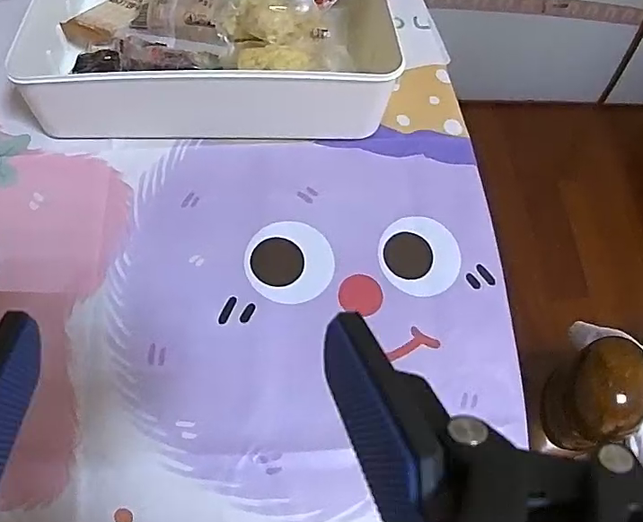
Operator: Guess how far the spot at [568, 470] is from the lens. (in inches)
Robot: 3.5 inches
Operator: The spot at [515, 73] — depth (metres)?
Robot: 1.309 metres
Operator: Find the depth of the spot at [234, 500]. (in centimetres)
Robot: 33.3 centimetres
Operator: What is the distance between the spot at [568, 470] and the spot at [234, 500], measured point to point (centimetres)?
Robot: 28.7 centimetres
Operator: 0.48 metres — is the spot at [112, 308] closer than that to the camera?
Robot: yes
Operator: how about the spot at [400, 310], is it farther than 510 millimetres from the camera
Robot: no
